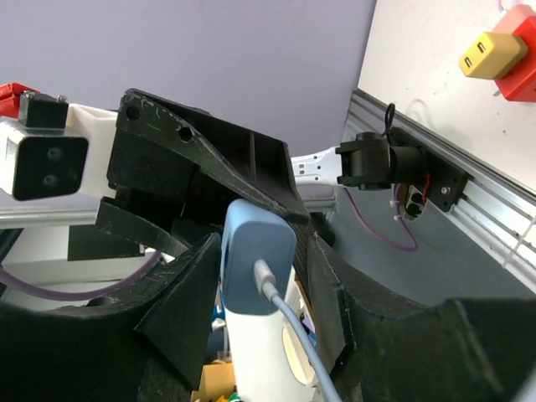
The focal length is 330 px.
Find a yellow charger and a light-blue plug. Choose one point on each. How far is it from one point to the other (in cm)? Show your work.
Yellow charger: at (494, 54), depth ≈ 31.5 cm
Light-blue plug: at (257, 234), depth ≈ 13.3 cm
Gap across the image ≈ 27.0 cm
Depth gap = 31.5 - 13.3 = 18.2 cm
Total distance = √(gap across the image² + depth gap²) = √(27.0² + 18.2²) = 32.6 cm
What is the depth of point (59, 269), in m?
2.760
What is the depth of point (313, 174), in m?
0.528
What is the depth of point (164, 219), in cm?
20.8
